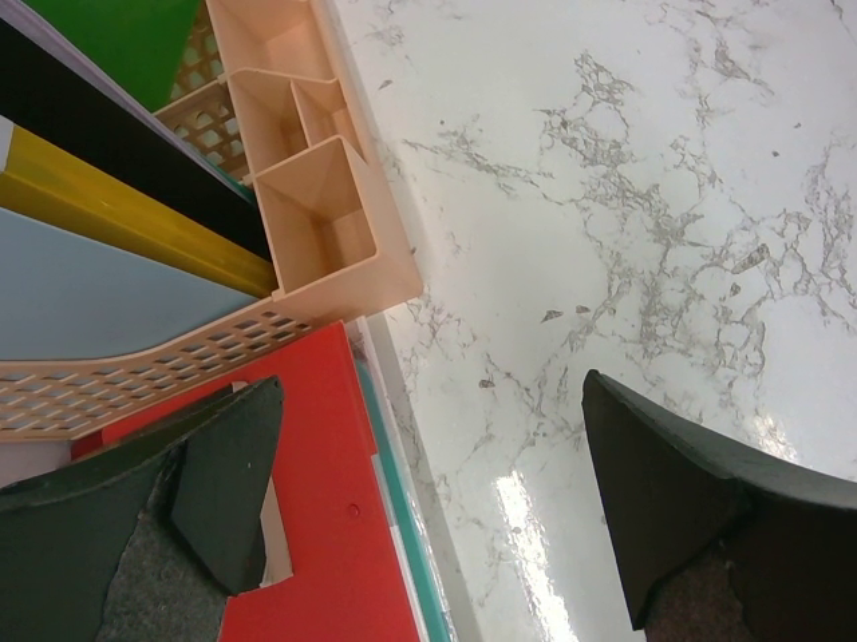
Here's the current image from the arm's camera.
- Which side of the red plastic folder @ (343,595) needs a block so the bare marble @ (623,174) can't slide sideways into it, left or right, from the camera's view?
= right
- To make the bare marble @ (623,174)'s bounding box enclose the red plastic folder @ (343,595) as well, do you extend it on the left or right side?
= left
